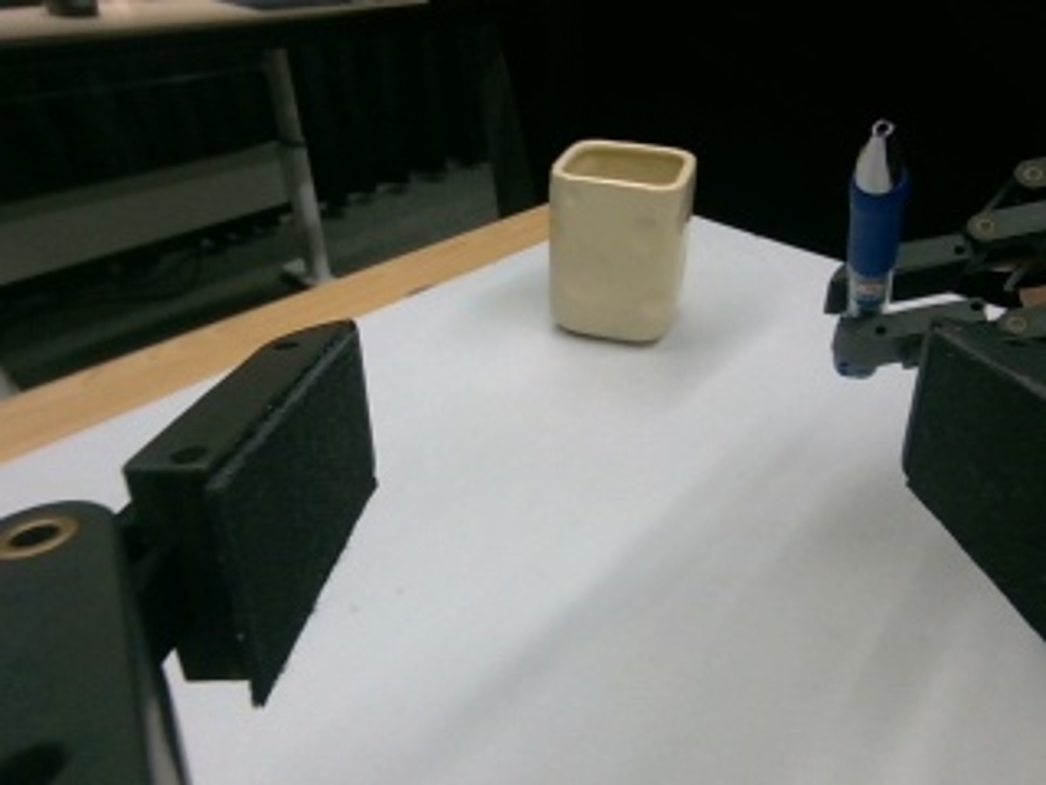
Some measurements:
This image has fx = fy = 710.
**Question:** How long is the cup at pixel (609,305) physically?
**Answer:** around 12.8 centimeters

